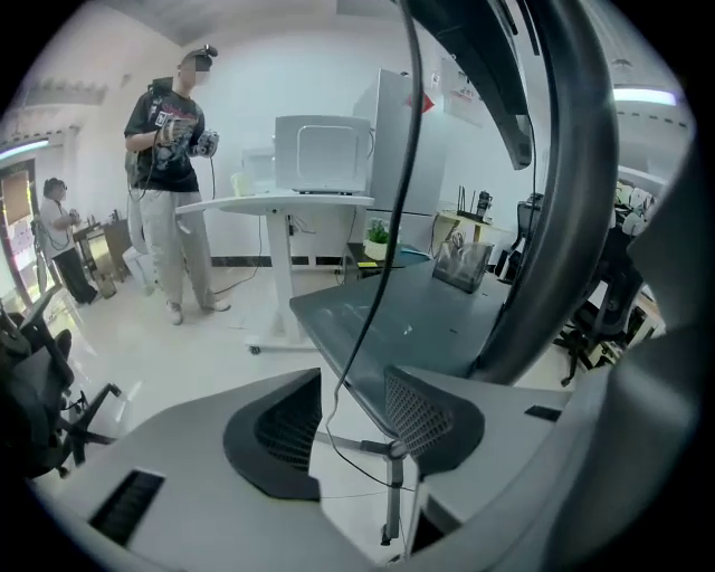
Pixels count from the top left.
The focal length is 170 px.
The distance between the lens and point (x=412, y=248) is 0.998 m.
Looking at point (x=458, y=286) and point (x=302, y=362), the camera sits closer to point (x=458, y=286).
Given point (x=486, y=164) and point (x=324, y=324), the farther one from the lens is point (x=486, y=164).
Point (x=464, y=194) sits 1.280 m from the camera.
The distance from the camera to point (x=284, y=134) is 0.388 m.
